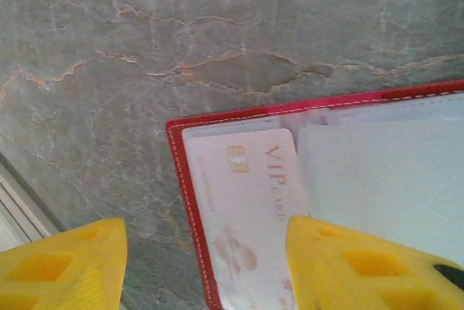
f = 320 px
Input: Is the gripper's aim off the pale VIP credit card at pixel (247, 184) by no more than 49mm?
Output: yes
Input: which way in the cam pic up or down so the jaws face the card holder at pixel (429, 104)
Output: up
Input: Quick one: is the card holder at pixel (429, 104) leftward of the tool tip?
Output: no
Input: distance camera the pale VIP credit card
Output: approx. 137mm
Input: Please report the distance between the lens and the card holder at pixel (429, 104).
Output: approx. 96mm
